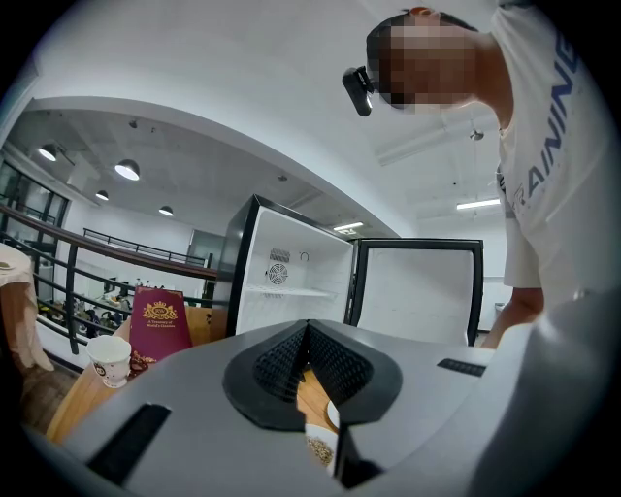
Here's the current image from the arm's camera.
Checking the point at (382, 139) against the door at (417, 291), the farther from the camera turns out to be the point at (382, 139).
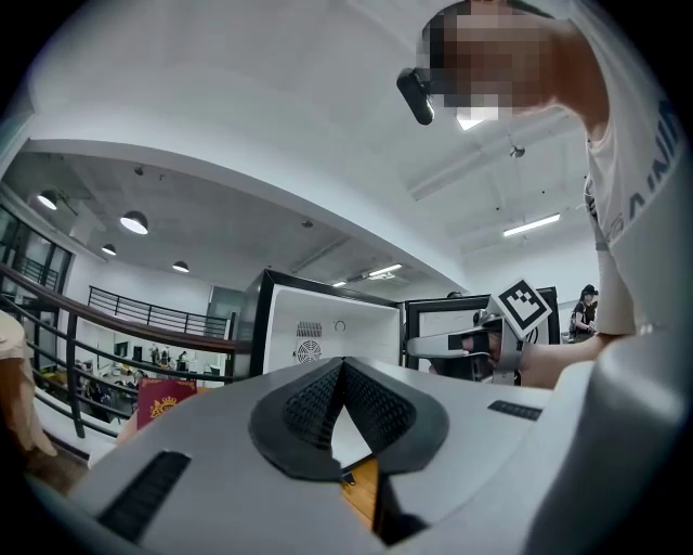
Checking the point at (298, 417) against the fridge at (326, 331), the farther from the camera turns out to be the fridge at (326, 331).
